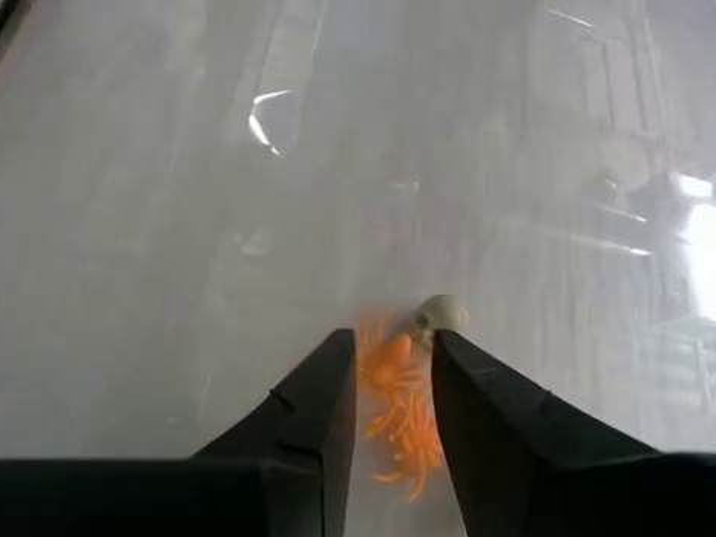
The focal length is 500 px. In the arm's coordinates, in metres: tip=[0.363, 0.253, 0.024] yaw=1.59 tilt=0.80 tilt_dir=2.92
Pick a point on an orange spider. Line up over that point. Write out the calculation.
Orange spider: at (416, 431)
Going straight down, the gripper lands at: (370, 383)
Error right in the picture ≈ 0.013 m
Error up in the picture ≈ -0.012 m
Picture right, in the arm's axes = (cos(yaw), sin(yaw)) = (cos(1.59), sin(1.59)) = (-0.019, 1.000)
Picture up, in the arm's axes = (-sin(yaw), cos(yaw)) = (-1.000, -0.019)
Move = error right × picture right + error up × picture up = 0.013 × (-0.019, 1.000) + (-0.012) × (-1.000, -0.019) = (0.012, 0.013) m
Target = tip + move = (0.363, 0.253) + (0.012, 0.013) = (0.375, 0.266) m
Distance to move = √(0.012² + 0.013²) = 0.018 m
Already lined up (within 0.02 m)? 0.018 < 0.02, so yes
